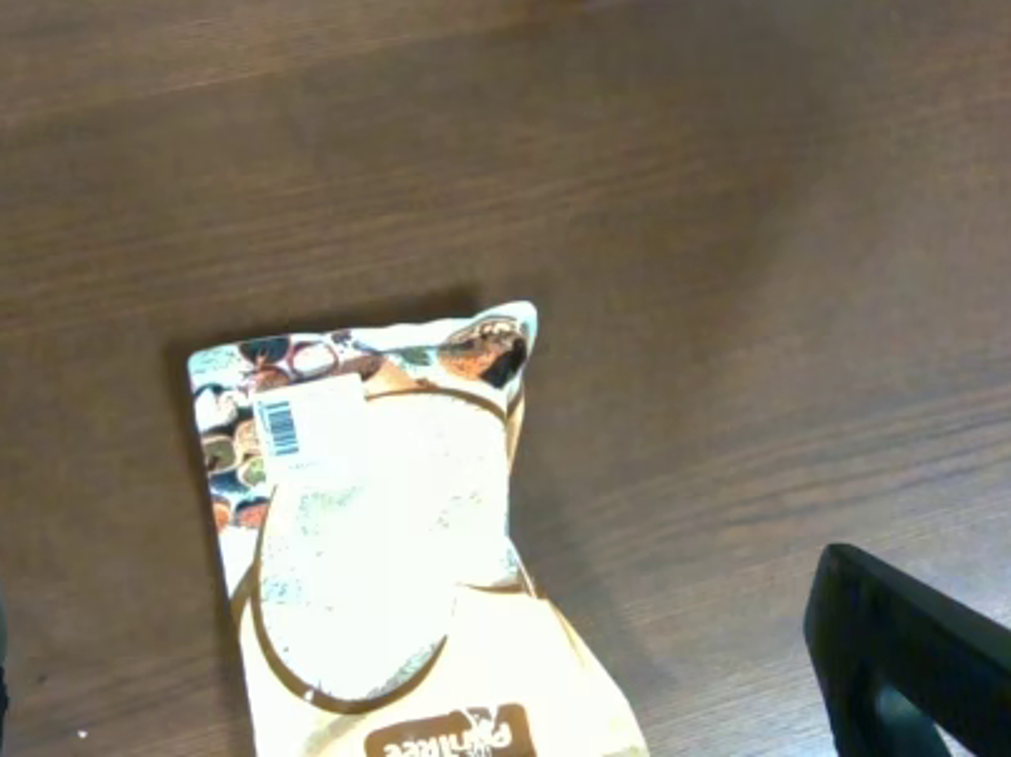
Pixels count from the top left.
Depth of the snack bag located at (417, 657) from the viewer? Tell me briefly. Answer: Close to 341 mm.
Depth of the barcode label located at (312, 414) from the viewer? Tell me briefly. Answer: Close to 358 mm.
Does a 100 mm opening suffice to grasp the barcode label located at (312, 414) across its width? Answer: yes
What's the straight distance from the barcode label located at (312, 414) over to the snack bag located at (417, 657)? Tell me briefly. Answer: Estimated: 111 mm.
